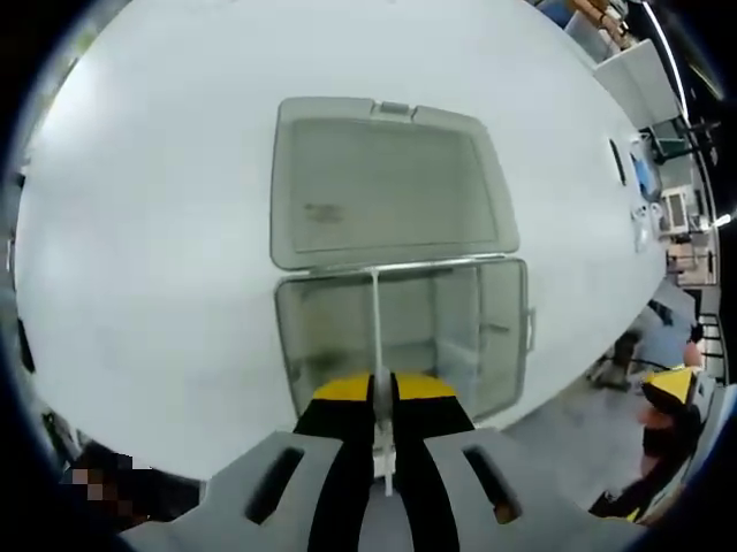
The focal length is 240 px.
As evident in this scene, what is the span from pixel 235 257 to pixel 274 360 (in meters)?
0.076

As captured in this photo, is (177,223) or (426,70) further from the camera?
(426,70)

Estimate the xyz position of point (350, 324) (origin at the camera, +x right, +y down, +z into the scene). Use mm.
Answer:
(-19, 39, 166)

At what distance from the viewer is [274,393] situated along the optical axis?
0.150 metres

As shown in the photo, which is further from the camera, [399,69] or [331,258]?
[399,69]

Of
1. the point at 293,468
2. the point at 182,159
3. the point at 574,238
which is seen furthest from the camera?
the point at 574,238

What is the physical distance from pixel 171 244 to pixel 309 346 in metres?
0.129

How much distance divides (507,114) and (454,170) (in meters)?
0.144

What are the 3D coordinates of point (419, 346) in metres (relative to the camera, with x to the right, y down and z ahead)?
(0.031, 0.059, 0.179)

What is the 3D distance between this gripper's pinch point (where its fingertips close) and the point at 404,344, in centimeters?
5.6

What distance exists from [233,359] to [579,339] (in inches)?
15.87

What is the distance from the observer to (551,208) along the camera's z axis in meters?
0.225

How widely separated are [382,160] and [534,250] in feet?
0.582

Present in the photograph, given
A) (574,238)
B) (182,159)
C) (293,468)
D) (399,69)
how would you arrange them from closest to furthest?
(293,468)
(182,159)
(399,69)
(574,238)

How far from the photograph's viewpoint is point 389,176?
15.6cm

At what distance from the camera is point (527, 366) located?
0.215 m

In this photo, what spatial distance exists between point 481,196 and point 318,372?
0.179m

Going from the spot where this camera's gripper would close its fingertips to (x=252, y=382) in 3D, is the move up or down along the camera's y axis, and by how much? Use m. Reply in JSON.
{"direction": "down", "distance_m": 0.031}

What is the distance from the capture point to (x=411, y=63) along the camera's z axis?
0.182 metres

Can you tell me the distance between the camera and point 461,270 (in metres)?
0.148

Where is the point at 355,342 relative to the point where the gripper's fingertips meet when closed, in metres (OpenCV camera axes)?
(-0.014, 0.001, 0.042)

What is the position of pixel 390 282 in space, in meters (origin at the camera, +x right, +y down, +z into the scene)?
(0.009, 0.009, 0.174)

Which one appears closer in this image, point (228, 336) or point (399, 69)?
point (228, 336)

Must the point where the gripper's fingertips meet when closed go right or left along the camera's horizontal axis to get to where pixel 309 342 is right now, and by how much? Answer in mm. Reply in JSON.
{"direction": "left", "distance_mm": 45}

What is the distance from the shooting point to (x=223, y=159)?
141mm

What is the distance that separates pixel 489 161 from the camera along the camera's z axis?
0.173 meters

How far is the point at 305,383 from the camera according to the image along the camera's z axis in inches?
6.13
